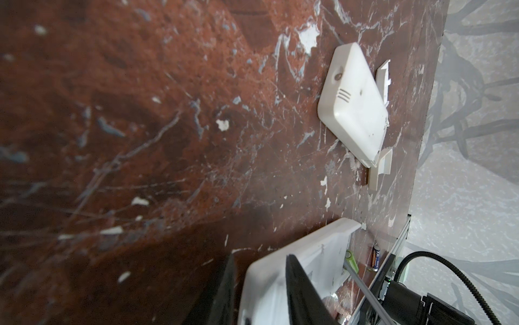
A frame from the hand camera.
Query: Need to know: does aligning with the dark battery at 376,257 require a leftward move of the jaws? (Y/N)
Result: N
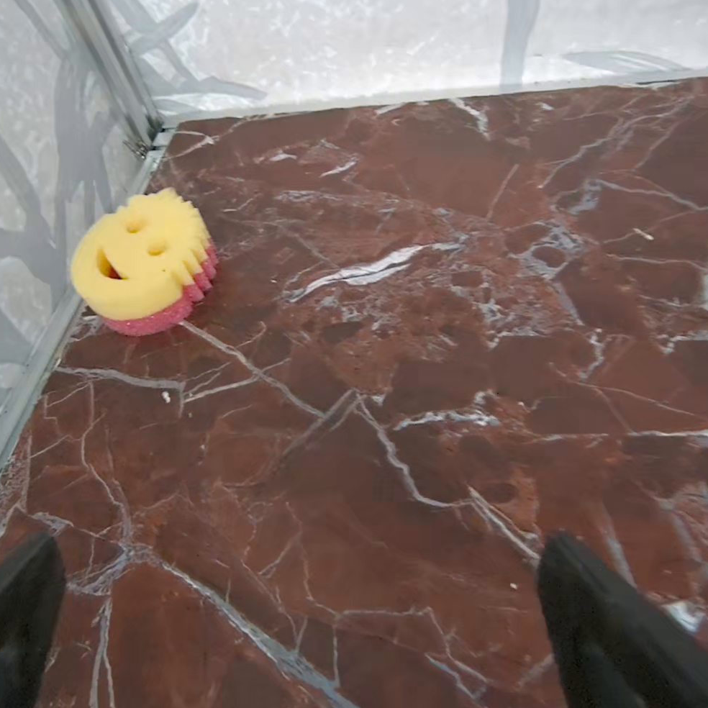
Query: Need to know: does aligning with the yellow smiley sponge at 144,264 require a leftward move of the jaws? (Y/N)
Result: Y
